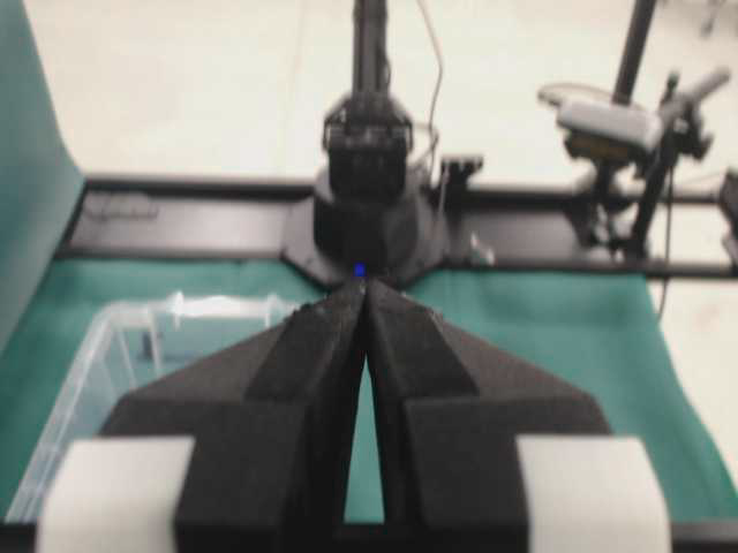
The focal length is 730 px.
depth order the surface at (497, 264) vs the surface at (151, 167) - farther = surface at (151, 167)
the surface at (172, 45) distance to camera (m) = 2.62
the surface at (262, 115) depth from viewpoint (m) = 2.20
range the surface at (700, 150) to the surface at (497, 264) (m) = 0.26
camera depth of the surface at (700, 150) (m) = 0.81
